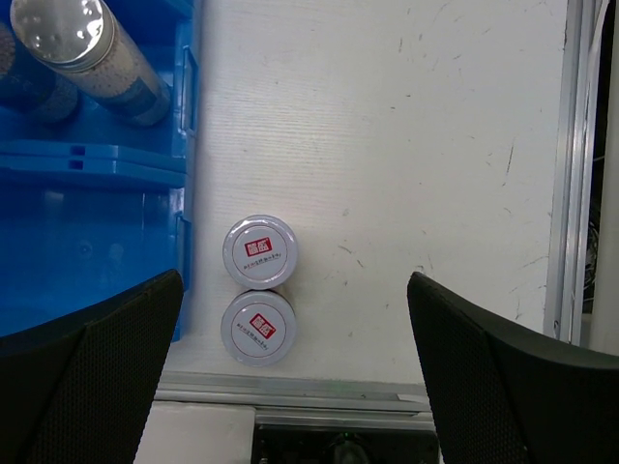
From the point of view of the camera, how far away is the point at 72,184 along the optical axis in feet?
1.16

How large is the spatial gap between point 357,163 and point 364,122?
45mm

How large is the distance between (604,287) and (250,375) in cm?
42.3

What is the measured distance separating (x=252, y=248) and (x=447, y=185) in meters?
0.23

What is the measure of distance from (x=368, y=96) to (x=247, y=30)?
145 mm

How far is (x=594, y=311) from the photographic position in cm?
44.3

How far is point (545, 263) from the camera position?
0.42 meters

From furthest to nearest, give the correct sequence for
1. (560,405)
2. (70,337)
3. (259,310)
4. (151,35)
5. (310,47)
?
(310,47)
(151,35)
(259,310)
(70,337)
(560,405)

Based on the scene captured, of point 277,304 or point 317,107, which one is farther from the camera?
point 317,107

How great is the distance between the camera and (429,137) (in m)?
0.41

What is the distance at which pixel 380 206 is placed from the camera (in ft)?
1.34

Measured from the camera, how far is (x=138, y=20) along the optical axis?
34.4 centimetres

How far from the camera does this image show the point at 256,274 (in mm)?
306

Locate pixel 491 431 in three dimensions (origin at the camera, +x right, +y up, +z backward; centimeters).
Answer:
(3.9, -4.2, -8.1)

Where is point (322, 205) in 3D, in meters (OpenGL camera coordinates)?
(0.014, 0.034, -0.404)

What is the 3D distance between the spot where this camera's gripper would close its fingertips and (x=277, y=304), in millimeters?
163

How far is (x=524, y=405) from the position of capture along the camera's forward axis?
69mm

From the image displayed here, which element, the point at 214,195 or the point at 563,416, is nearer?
the point at 563,416

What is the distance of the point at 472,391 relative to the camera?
0.297 ft

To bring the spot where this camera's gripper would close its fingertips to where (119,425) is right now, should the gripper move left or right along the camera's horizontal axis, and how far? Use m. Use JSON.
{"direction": "left", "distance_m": 0.045}

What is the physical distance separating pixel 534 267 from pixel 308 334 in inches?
10.33

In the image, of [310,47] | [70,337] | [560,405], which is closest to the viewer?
[560,405]

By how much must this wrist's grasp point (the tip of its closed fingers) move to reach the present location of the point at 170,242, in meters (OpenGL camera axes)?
(-0.119, 0.013, -0.191)

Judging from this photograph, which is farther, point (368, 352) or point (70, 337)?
point (368, 352)

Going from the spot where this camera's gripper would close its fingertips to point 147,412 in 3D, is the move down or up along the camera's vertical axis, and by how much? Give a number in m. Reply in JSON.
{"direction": "down", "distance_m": 0.039}

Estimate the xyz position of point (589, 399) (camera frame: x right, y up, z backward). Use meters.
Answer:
(0.040, -0.023, -0.053)

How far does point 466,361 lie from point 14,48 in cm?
35.7
